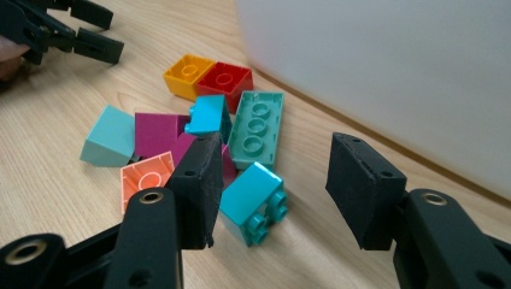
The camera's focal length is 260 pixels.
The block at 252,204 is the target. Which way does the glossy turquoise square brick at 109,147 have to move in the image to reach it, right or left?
right
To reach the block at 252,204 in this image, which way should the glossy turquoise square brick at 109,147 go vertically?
down
